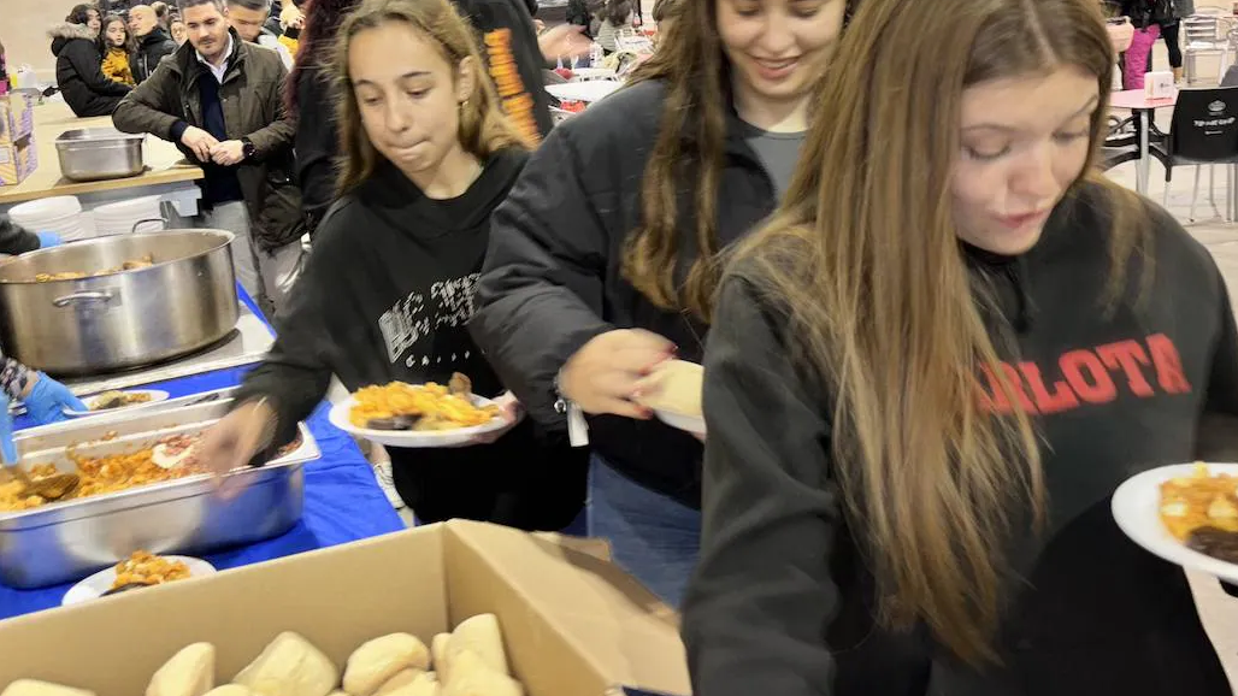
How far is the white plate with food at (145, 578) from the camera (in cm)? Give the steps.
Endpoints: (61, 603), (216, 568)
True span ≈ 19.3 cm
Span in pixels = √((216 − 61)² + (603 − 568)²) = 159 px
Focal length ≈ 1180 px
Depth = focal length × true span / span in pixels = 1180 × 19.3 / 159 = 143.2 cm
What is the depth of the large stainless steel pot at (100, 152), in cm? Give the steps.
Endpoints: (57, 158), (143, 150)
True span ≈ 29.3 cm
Span in pixels = √((143 − 57)² + (158 − 150)²) = 86 px
Depth = focal length × true span / span in pixels = 1180 × 29.3 / 86 = 402.0 cm
